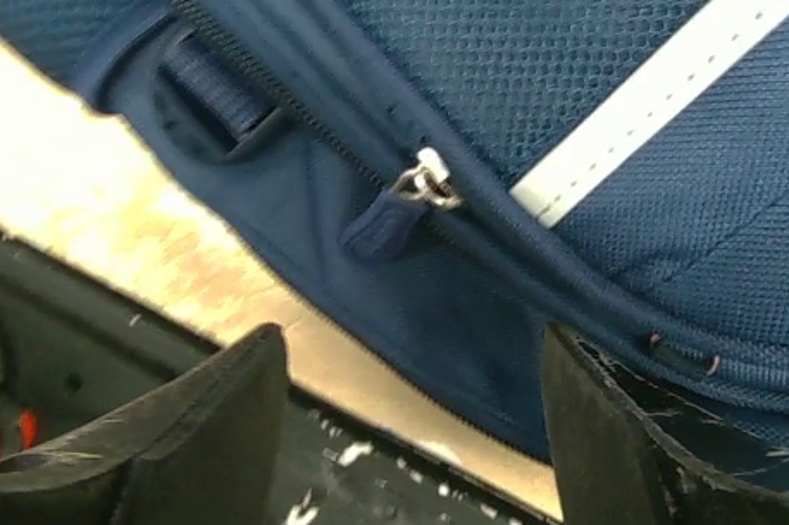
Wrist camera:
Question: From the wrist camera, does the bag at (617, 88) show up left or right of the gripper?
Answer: Right

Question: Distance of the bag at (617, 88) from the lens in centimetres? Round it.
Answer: Roughly 11 centimeters

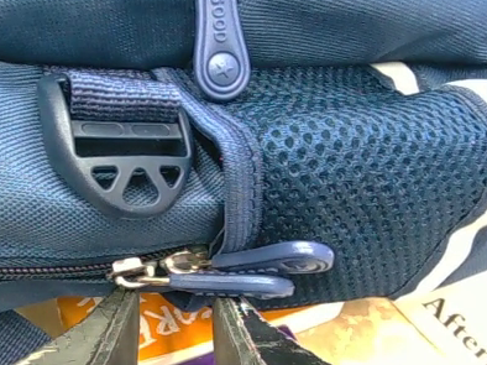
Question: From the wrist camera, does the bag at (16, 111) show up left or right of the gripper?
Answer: Left

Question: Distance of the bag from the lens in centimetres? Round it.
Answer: Roughly 11 centimeters

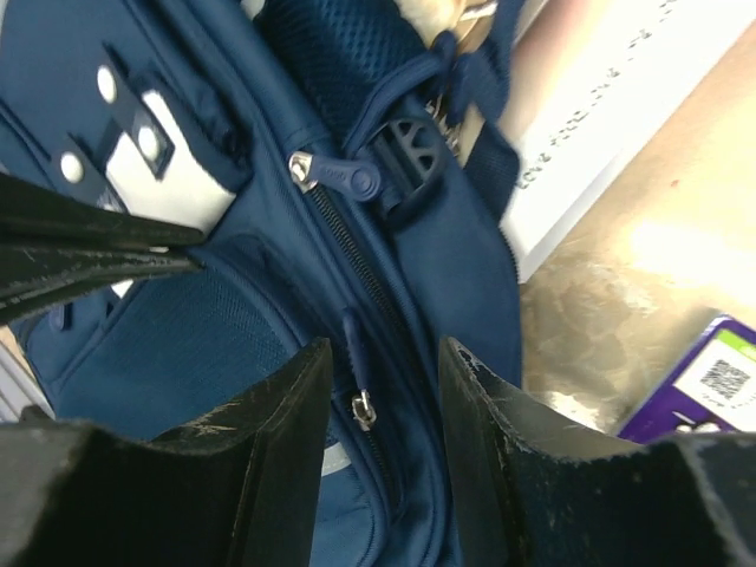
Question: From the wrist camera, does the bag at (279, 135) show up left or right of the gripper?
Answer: Left

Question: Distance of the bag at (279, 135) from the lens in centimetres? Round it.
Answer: Roughly 18 centimeters

